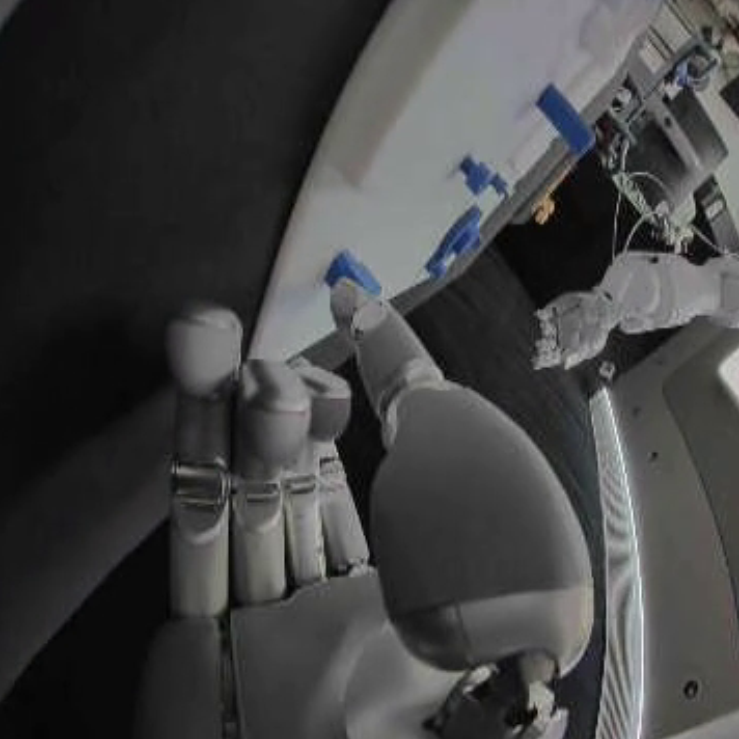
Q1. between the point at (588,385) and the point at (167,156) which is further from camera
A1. the point at (588,385)

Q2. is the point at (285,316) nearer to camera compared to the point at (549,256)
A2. yep

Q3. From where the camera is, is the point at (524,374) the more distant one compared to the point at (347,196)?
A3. yep

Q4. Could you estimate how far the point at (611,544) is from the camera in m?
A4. 1.32 m

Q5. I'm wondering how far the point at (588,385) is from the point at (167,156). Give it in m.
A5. 3.11 m

